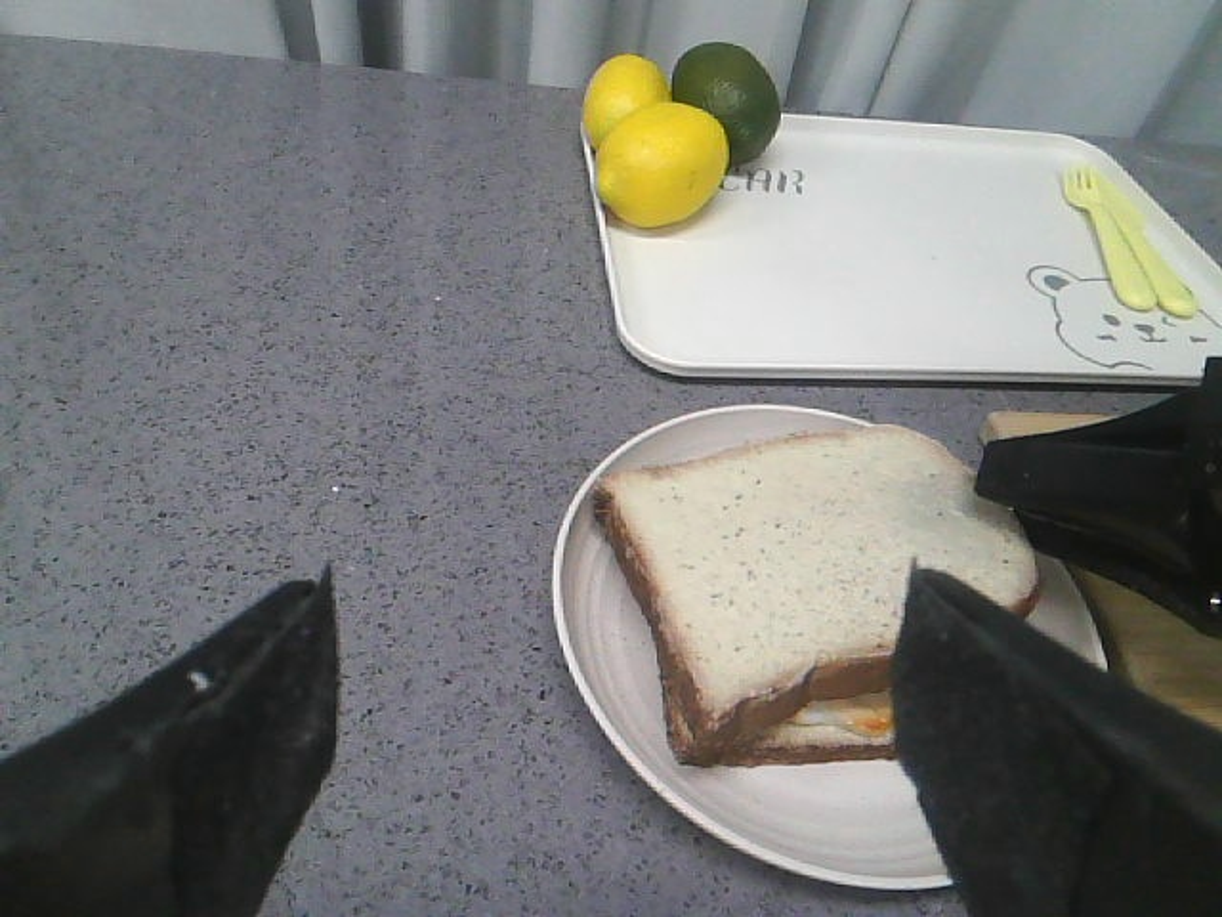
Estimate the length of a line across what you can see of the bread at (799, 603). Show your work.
True size ~ 13.6 cm
Endpoints: (654, 634), (1031, 555)
Size in the image = sqrt((1031 - 654)**2 + (634 - 555)**2) = 385 px
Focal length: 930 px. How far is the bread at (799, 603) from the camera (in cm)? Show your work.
Distance from the camera = focal length * true size / size in the image = 930 * 13.6 / 385 = 32.9 cm
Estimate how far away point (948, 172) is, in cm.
63.5
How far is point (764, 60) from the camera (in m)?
0.665
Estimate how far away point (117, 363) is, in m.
0.409
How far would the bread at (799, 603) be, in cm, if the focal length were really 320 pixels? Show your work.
Distance from the camera = focal length * true size / size in the image = 320 * 13.6 / 385 = 11.3 cm
